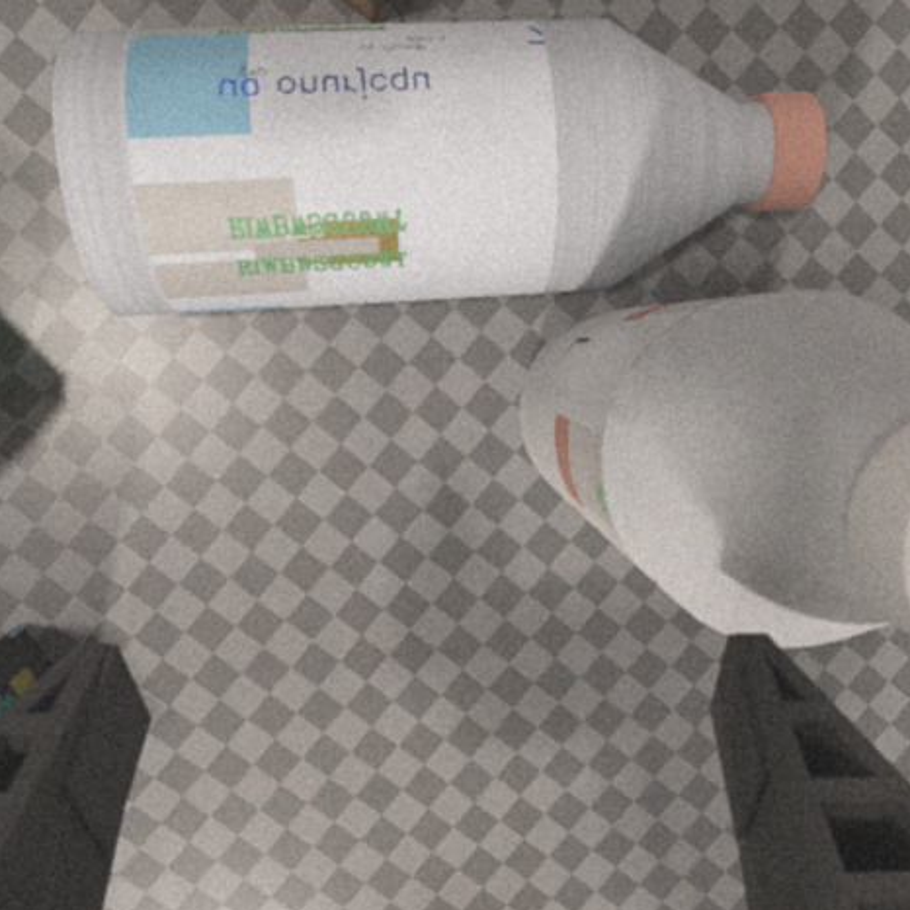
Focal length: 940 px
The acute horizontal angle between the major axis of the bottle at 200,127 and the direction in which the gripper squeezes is 3°.
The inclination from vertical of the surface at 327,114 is 78°.
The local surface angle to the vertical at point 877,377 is 25°.
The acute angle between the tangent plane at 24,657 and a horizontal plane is 90°.
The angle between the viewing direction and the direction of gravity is 8°.
